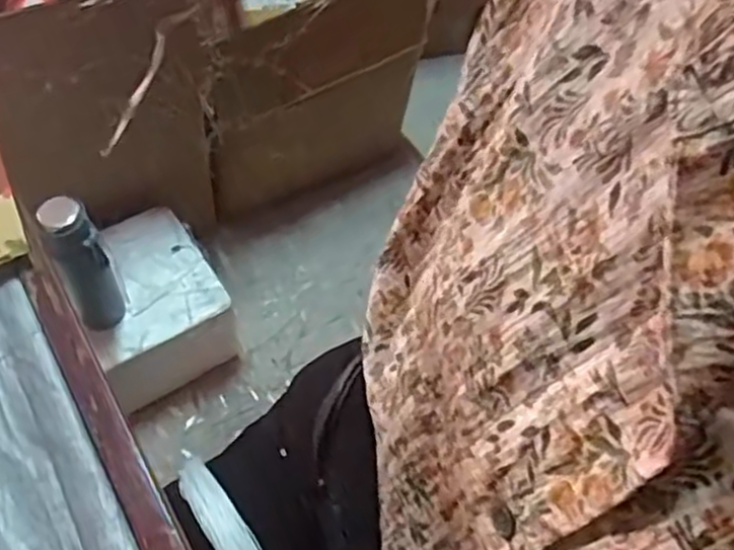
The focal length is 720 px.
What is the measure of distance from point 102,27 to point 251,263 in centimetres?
54.0

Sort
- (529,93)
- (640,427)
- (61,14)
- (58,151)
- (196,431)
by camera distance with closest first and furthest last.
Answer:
(640,427)
(529,93)
(61,14)
(58,151)
(196,431)

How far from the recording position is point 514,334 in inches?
10.57

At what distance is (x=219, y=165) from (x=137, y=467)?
2.860 ft

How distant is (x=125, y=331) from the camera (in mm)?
1009

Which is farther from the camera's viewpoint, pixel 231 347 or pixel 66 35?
pixel 231 347

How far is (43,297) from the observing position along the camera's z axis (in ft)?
1.332

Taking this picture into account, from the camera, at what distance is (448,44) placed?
4.225ft

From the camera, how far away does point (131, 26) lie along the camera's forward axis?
870 mm

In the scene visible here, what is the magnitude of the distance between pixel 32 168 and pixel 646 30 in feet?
3.086

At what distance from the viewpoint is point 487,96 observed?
36.0 centimetres

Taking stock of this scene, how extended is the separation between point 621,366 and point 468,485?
0.298 feet

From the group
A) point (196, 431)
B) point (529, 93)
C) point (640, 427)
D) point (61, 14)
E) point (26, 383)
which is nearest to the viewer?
point (640, 427)

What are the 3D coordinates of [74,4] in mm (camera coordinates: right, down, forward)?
(-351, -326, 813)

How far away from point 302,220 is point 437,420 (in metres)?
1.091

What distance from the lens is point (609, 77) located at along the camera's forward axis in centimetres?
25.1

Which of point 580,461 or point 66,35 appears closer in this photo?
point 580,461

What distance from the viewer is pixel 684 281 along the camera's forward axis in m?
0.198

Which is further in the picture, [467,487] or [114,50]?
[114,50]

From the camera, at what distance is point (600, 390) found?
23.7 cm

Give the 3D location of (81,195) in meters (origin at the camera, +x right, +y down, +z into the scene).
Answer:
(-0.447, -0.124, 1.072)

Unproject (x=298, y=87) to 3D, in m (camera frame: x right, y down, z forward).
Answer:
(-0.110, -0.299, 1.128)

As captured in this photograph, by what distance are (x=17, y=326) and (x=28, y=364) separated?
1.01 inches
